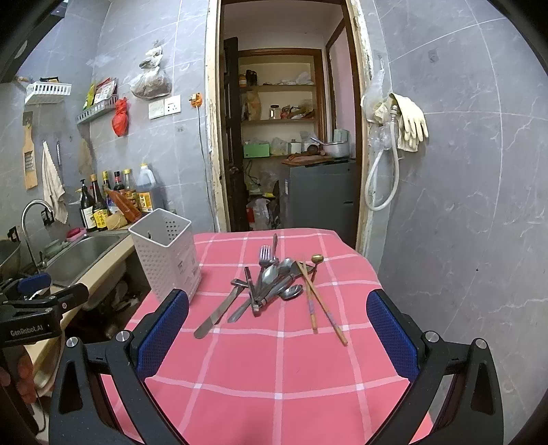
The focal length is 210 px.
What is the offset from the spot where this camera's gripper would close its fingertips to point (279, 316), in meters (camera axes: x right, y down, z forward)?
(0.007, 0.106, 0.201)

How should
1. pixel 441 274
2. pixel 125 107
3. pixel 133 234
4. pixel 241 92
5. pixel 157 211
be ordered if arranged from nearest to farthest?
pixel 133 234 → pixel 157 211 → pixel 441 274 → pixel 125 107 → pixel 241 92

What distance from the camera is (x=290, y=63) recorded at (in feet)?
5.68

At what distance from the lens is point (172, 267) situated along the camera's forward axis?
1.040ft

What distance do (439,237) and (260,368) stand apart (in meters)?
0.71

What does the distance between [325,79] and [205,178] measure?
66.04 inches

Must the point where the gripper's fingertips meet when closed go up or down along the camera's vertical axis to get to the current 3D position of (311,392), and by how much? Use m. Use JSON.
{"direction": "down", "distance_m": 0.160}

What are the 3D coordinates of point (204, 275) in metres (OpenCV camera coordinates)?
(-0.161, 0.102, 0.459)

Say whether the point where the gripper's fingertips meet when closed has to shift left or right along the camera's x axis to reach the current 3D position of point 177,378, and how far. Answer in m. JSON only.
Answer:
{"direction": "left", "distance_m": 0.131}

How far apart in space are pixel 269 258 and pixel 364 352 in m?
0.32

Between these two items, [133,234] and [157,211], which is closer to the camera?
[133,234]

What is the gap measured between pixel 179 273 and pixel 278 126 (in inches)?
81.40

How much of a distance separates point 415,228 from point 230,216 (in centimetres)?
86.4

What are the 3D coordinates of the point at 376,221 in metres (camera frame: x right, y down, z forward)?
(0.513, -0.043, 0.975)

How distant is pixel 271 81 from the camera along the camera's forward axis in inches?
71.24

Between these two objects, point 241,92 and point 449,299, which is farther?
point 241,92

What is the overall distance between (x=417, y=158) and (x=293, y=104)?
1.69 metres

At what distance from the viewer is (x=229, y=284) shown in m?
0.43

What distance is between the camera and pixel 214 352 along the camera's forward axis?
259 mm

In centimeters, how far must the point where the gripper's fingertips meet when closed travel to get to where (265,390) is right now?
17.6

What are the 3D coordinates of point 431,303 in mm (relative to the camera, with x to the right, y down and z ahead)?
(593, 279, 603)

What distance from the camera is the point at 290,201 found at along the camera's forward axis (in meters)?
1.32

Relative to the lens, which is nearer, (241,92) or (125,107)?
(125,107)

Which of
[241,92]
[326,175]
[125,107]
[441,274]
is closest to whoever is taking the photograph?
[441,274]

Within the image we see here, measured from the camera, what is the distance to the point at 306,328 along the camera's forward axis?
299mm

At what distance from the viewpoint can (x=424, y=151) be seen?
0.61 metres

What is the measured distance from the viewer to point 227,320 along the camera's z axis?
0.33 m
